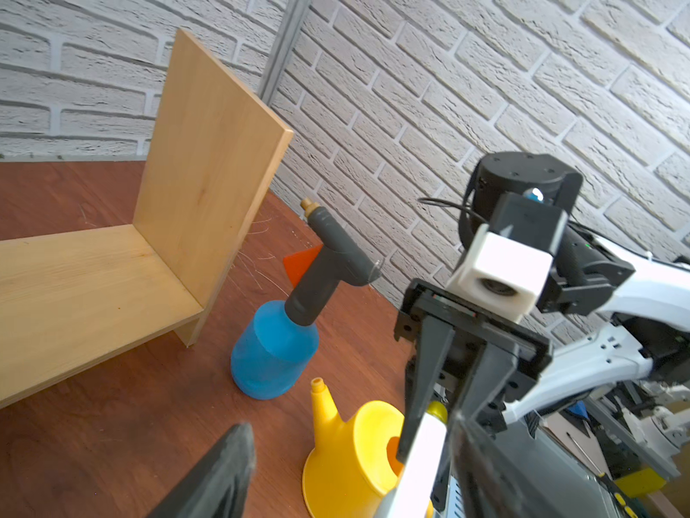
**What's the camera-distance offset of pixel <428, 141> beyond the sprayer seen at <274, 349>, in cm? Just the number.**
31.5

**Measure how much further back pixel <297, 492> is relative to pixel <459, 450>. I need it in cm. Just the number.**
25.1

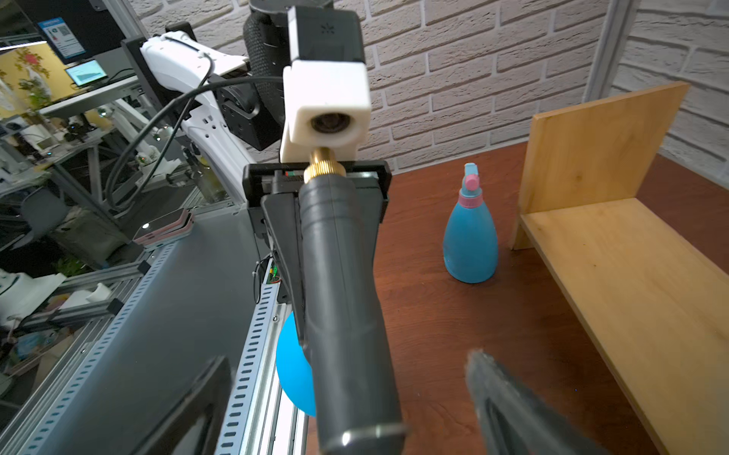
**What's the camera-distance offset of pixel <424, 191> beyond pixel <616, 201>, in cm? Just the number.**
25.8

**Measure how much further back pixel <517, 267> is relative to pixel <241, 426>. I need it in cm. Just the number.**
5.6

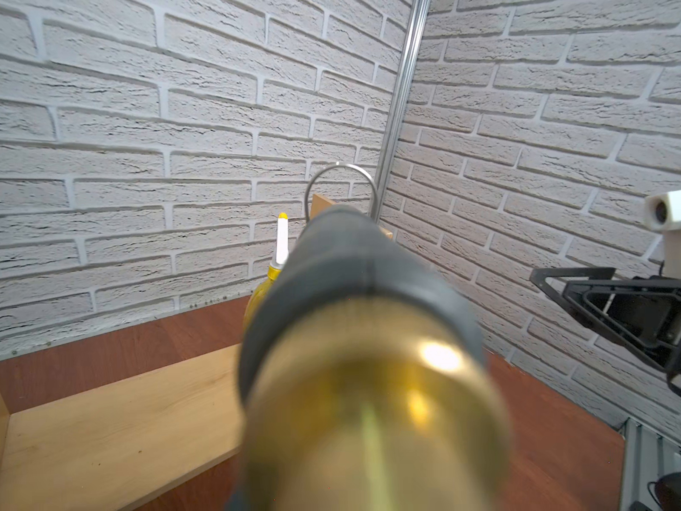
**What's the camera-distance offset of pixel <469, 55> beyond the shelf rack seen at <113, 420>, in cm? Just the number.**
37.2

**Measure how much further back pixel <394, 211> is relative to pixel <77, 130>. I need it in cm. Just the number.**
47.9

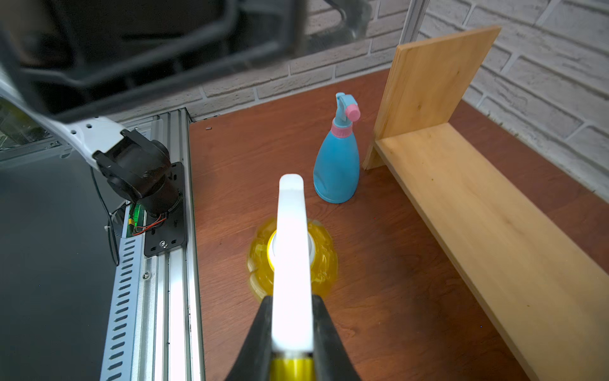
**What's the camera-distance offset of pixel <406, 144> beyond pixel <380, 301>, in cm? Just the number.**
7.0

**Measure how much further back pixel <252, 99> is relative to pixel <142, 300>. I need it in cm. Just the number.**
34.1

